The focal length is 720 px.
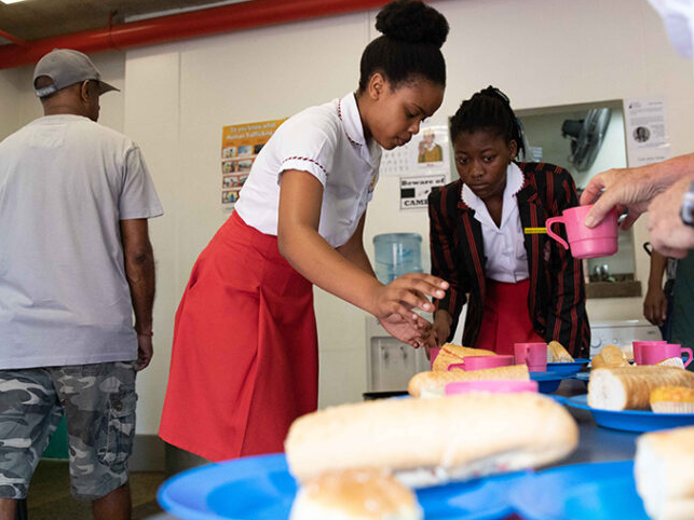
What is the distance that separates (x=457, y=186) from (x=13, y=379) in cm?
162

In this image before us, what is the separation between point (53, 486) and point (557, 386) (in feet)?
13.3

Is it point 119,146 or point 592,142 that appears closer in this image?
point 119,146

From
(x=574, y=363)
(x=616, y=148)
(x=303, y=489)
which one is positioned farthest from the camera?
(x=616, y=148)

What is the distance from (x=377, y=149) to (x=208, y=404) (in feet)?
2.68

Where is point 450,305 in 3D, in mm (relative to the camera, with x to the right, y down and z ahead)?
(344, 151, 2389)

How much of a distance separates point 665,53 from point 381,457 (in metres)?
4.34

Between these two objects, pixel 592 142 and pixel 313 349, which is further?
pixel 592 142

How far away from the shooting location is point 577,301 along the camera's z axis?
2.31 m

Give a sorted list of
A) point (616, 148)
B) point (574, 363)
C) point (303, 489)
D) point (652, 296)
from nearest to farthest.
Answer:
point (303, 489), point (574, 363), point (652, 296), point (616, 148)

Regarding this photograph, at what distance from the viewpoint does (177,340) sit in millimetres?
1729

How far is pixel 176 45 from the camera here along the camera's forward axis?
518 cm

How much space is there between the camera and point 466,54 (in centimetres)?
453

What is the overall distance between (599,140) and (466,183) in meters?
2.99

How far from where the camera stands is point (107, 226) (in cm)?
242

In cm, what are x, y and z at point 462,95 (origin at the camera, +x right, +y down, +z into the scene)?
(72, -103, 448)

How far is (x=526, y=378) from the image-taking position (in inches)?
40.8

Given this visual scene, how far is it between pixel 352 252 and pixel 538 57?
112 inches

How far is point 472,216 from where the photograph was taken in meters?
2.53

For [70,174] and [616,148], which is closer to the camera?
[70,174]

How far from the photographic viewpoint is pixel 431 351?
163 cm

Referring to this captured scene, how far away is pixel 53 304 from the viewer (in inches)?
88.7

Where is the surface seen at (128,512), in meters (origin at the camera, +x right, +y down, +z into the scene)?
(-0.71, 0.83, 2.44)
